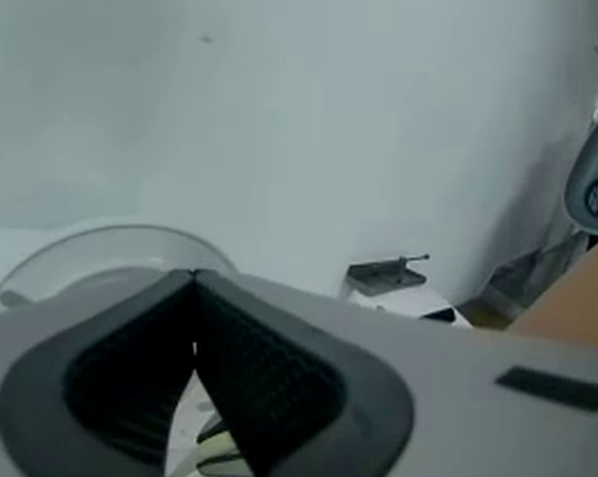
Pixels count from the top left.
In the actual world, the spot at 71,256 is how far from the spot at 464,71 in m? 1.064 metres
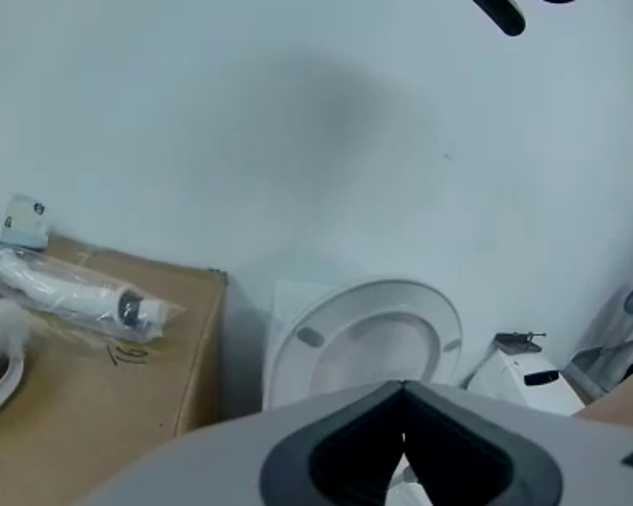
In the actual world, the spot at 253,176 is how far from the spot at 404,263 in m? 0.391 metres
